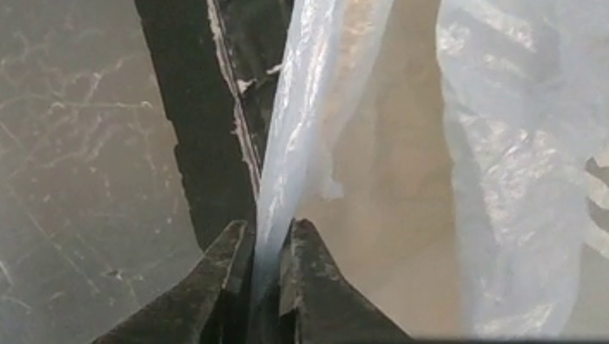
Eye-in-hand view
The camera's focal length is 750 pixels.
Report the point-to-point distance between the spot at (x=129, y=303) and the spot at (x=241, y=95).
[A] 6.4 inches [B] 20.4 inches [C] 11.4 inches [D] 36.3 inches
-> A
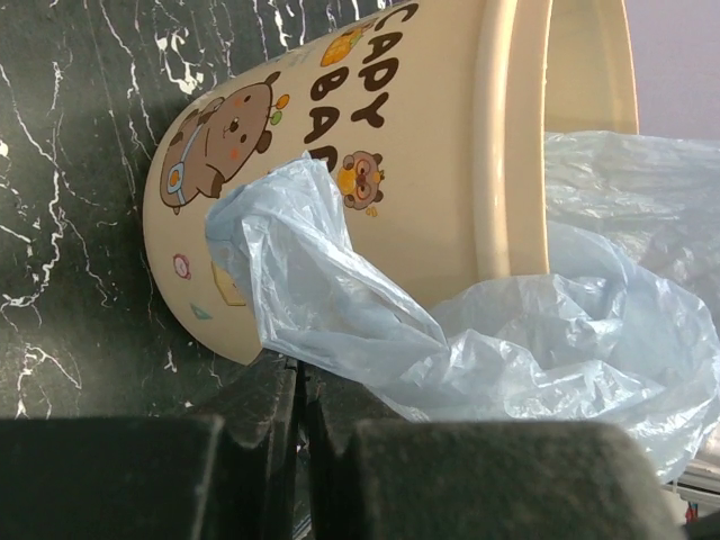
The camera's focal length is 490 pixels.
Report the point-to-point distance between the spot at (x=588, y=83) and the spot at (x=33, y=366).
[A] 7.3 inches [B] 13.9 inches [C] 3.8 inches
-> B
